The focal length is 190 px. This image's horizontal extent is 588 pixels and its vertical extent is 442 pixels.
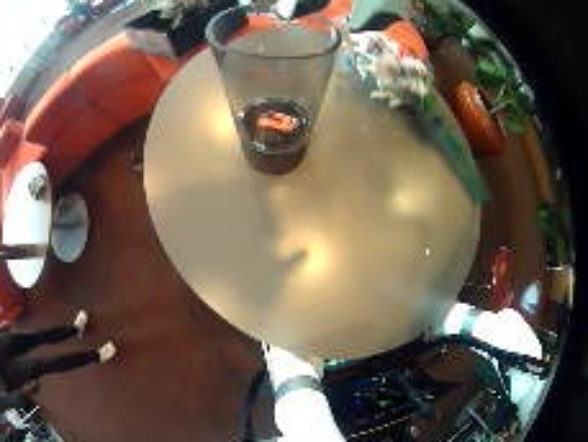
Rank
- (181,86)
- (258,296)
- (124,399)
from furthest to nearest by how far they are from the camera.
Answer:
(124,399)
(181,86)
(258,296)

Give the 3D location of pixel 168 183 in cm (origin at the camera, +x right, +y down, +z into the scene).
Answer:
(-24.6, -8.6, 33.3)

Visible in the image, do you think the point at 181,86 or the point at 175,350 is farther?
the point at 175,350

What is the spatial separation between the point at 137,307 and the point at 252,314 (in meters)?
1.17

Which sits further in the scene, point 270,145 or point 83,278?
point 83,278

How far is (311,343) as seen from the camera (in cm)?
33.7

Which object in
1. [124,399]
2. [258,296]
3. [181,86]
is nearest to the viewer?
[258,296]

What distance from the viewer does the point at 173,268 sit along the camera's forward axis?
3.219ft

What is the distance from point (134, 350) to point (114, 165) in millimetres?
1420

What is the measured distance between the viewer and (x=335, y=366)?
415 mm

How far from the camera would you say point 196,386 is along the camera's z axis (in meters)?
0.87

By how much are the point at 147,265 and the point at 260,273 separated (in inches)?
42.02

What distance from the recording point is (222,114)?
0.37 meters

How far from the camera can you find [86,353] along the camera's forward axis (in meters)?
0.60

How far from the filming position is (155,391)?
0.80 m

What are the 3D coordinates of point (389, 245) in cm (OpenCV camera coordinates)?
(19.5, 4.3, 38.8)

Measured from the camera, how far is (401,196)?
16.11 inches

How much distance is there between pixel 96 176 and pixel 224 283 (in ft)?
5.17

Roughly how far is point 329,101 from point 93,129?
1511mm

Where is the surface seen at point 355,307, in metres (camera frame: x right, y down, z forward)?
(0.129, 0.162, 0.360)

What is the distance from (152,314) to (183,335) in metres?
0.26

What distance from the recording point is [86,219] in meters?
0.88

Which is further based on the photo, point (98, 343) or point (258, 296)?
point (98, 343)
